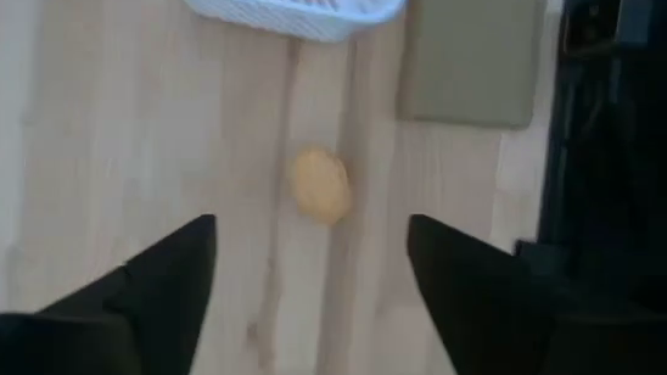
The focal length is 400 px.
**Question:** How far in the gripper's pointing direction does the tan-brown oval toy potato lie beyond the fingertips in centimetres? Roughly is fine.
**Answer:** Approximately 17 centimetres.

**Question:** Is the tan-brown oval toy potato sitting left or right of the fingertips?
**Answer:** Right.

